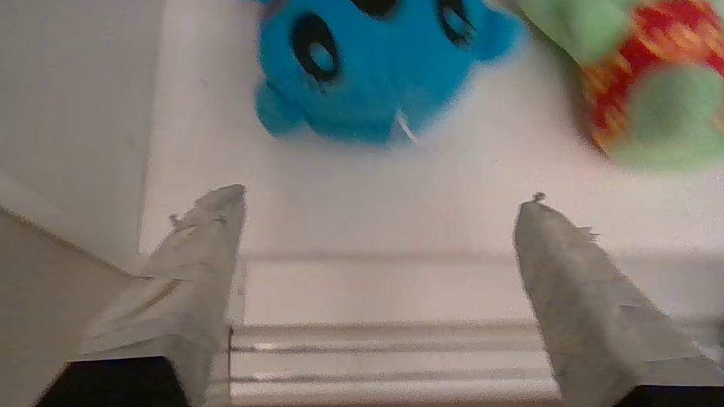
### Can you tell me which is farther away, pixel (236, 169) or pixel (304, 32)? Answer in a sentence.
For pixel (236, 169) versus pixel (304, 32), the deeper object is pixel (236, 169).

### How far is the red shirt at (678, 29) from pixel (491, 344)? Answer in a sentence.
Taking depth into account, the red shirt at (678, 29) and pixel (491, 344) are 0.529 meters apart.

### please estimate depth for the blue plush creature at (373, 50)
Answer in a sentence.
The distance between the camera and the blue plush creature at (373, 50) comes out to 0.217 meters.

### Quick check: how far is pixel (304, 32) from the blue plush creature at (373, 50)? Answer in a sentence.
The straight-line distance between pixel (304, 32) and the blue plush creature at (373, 50) is 0.032 meters.

